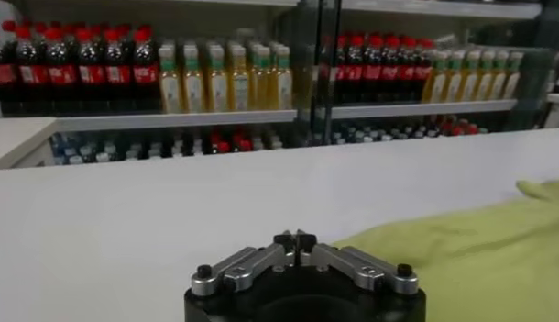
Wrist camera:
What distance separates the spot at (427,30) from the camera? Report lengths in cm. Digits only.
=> 143.5
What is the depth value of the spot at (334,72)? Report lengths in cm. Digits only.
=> 92.3
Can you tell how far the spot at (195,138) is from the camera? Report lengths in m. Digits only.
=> 1.154
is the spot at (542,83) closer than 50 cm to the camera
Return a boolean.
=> false
